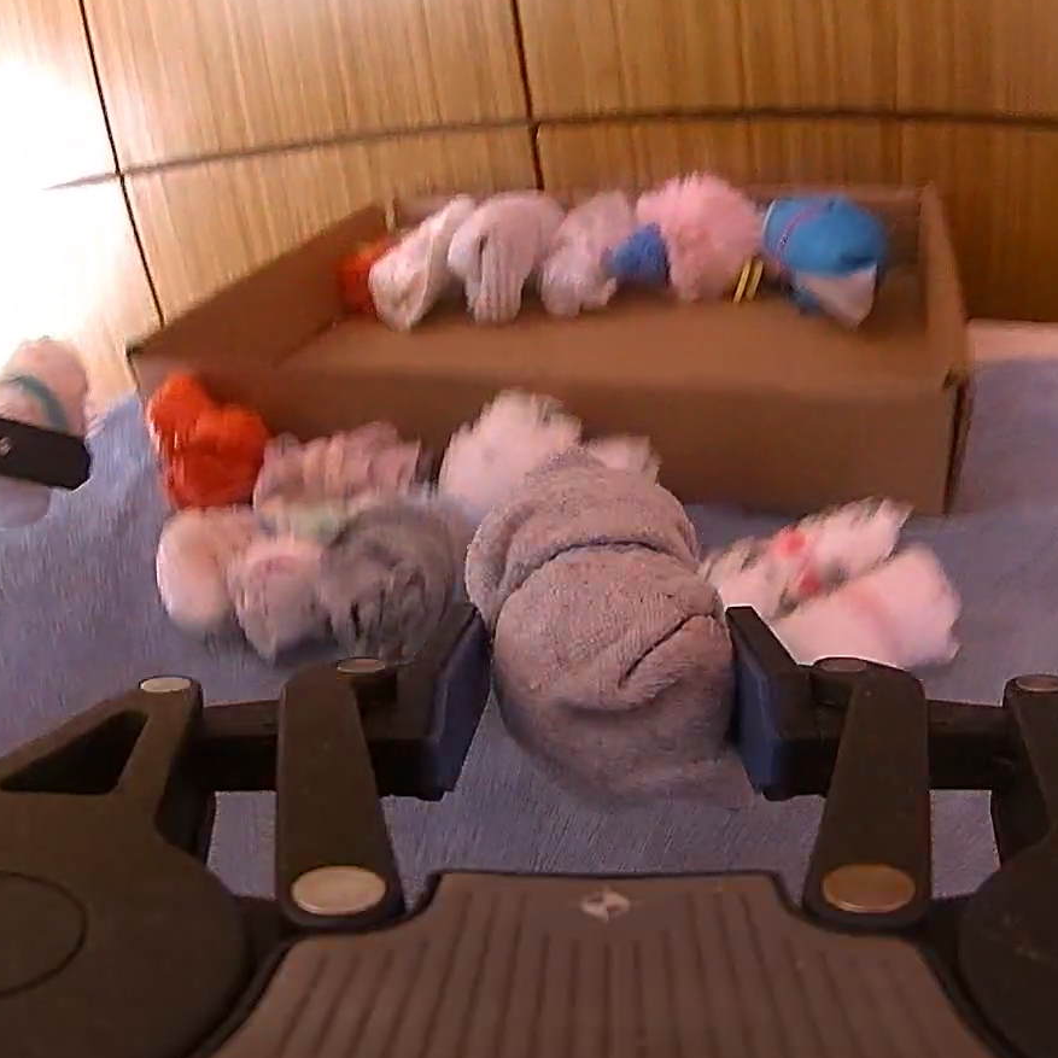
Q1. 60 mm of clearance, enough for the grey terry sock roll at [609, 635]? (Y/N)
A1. Y

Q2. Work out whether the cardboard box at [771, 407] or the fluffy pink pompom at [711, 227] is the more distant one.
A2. Looks like the fluffy pink pompom.

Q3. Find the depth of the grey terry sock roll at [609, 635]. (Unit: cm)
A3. Depth: 11.3 cm.

